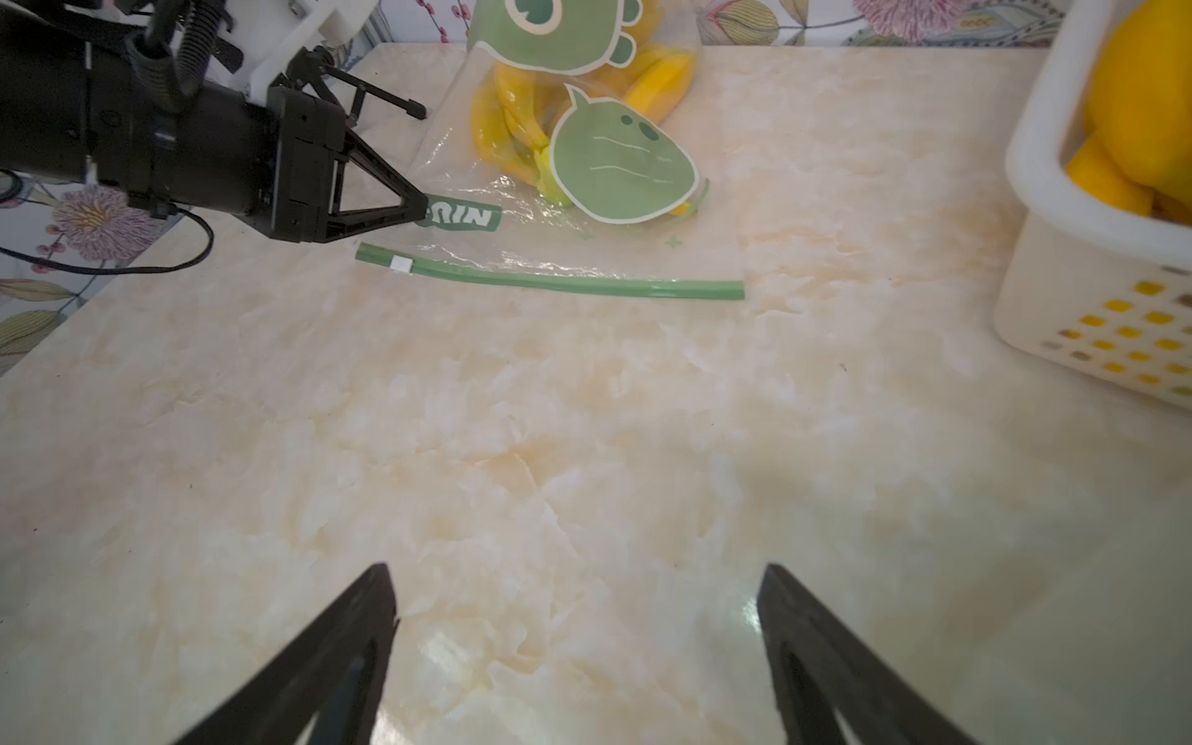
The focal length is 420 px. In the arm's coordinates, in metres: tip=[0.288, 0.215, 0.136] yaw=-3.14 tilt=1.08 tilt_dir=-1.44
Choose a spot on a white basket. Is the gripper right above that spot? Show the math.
White basket: pixel (1044, 162)
Where the gripper would land: (644, 631)
Error right in the image ≈ 0.164 m
Error up in the image ≈ 0.127 m
Image right, in the arm's axes = (cos(yaw), sin(yaw)) = (cos(-3.14), sin(-3.14)) = (-1.000, -0.002)
Image up, in the arm's axes = (-sin(yaw), cos(yaw)) = (0.002, -1.000)
Move = error right × image right + error up × image up = 0.164 × (-1.000, -0.002) + 0.127 × (0.002, -1.000) = (-0.164, -0.127) m
Target = tip + move = (0.288, 0.215) + (-0.164, -0.127) = (0.124, 0.088) m
Distance to move = √((-0.164)² + (-0.127)²) = 0.207 m
Lined up (within 0.02 m)? 0.207 ≥ 0.02, so no
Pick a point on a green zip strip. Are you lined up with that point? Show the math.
Green zip strip: pixel (547, 280)
Where the gripper would land: (644, 631)
Error right in the image ≈ -0.058 m
Error up in the image ≈ 0.216 m
Image right, in the arm's axes = (cos(yaw), sin(yaw)) = (cos(-3.14), sin(-3.14)) = (-1.000, -0.002)
Image up, in the arm's axes = (-sin(yaw), cos(yaw)) = (0.002, -1.000)
Move = error right × image right + error up × image up = -0.058 × (-1.000, -0.002) + 0.216 × (0.002, -1.000) = (0.058, -0.216) m
Target = tip + move = (0.288, 0.215) + (0.058, -0.216) = (0.346, -0.001) m
Distance to move = √(0.058² + (-0.216)²) = 0.224 m
Lined up (within 0.02 m)? 0.224 ≥ 0.02, so no
